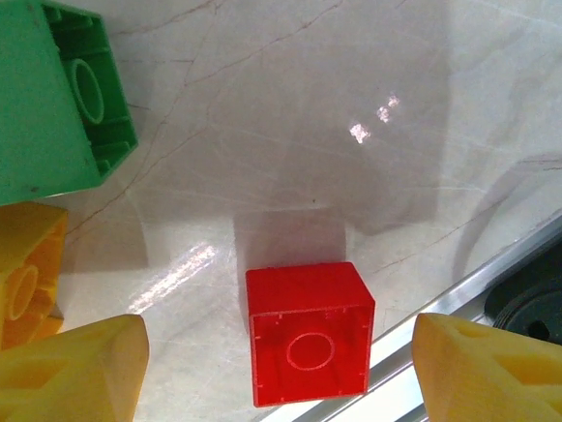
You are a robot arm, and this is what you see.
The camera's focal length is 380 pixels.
- With only the camera's flash lighting them and equally reflective surfaces, which should I tell someone will look brighter, the small red brick seen at <309, 330> or the green brick seen at <40, 103>?
= the green brick
- If y counts upward from the bottom of the image, does min(y of the green brick seen at <40, 103>, y of the small red brick seen at <309, 330>) equal the y of the green brick seen at <40, 103>?
= no
- If the small red brick seen at <309, 330> were pushed directly away from the yellow brick seen at <11, 267>, would it move to the right or left in the image?
= right
- Were the yellow brick seen at <11, 267> and the small red brick seen at <309, 330> swapped, would the camera then see the small red brick seen at <309, 330> to the left or right of the yellow brick seen at <11, 267>?
= left
- Once the picture is rotated 180 degrees, which would have the smaller top-origin y pixel value, the yellow brick seen at <11, 267> or the green brick seen at <40, 103>?
= the yellow brick
- A robot must accept the correct claim about distance to the camera. Which does it accept: the small red brick seen at <309, 330> is nearer or the green brick seen at <40, 103> is nearer?
= the green brick is nearer
